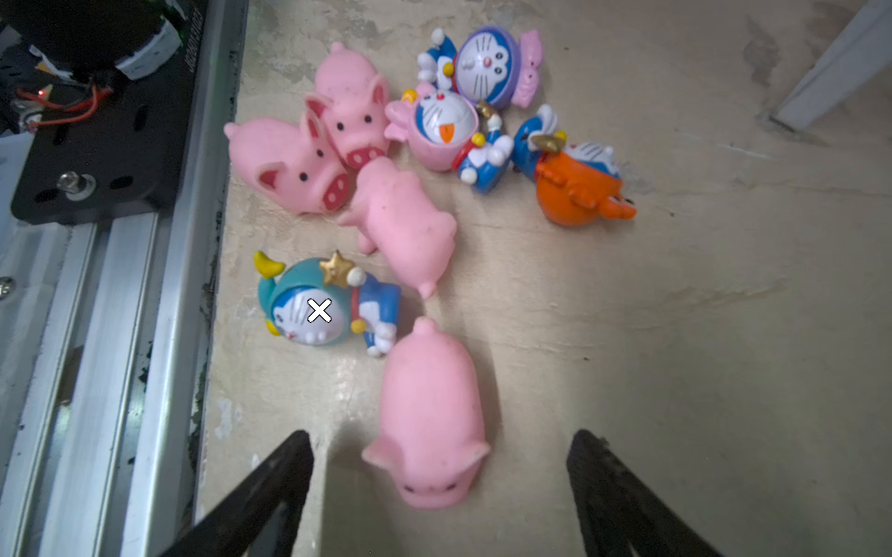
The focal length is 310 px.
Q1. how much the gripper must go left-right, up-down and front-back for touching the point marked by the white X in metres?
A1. Left: 0.037 metres; up: 0.033 metres; forward: 0.023 metres.

